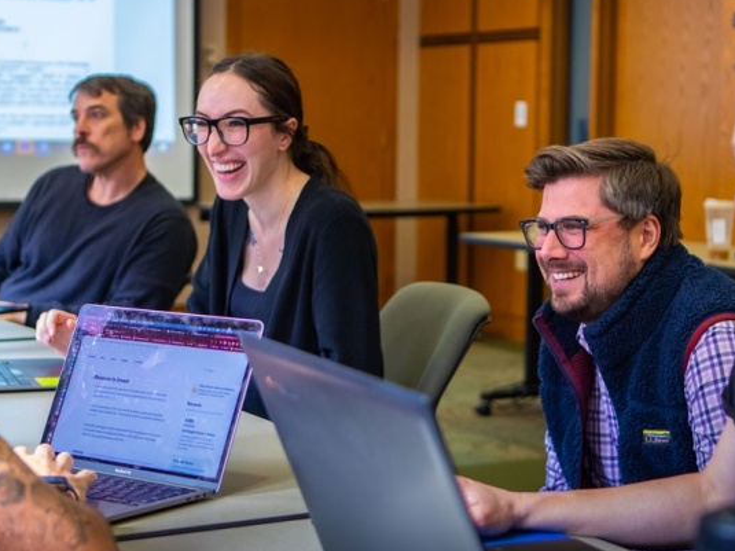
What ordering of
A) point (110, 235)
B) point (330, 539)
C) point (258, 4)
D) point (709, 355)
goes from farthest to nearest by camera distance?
1. point (258, 4)
2. point (110, 235)
3. point (709, 355)
4. point (330, 539)

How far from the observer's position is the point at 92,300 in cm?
377

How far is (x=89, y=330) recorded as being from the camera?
6.16ft

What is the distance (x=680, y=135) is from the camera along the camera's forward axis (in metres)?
6.26

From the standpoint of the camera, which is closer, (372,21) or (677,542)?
(677,542)

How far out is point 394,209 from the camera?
6.57 m

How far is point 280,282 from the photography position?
259 cm

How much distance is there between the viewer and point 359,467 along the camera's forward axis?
4.02 feet

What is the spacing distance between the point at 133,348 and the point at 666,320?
74cm

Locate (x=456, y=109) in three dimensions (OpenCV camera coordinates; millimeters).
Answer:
(494, -920, 7605)

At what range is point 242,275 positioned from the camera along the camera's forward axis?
2.80 meters

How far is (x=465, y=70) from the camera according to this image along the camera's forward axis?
24.7 feet

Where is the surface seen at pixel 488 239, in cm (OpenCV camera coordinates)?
(49, -14, 552)

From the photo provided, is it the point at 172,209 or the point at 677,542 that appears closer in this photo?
the point at 677,542

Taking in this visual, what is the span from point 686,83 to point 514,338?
1.77 metres

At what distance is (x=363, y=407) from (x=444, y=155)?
6667 mm

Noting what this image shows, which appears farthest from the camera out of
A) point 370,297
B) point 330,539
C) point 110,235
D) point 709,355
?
point 110,235

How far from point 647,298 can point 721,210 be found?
3.08m

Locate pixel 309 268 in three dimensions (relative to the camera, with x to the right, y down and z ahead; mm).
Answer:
(-108, -13, 2570)

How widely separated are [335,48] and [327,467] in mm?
6475

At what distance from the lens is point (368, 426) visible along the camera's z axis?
1.15 meters

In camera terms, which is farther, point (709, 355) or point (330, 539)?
point (709, 355)

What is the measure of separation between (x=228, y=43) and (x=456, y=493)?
6381 mm
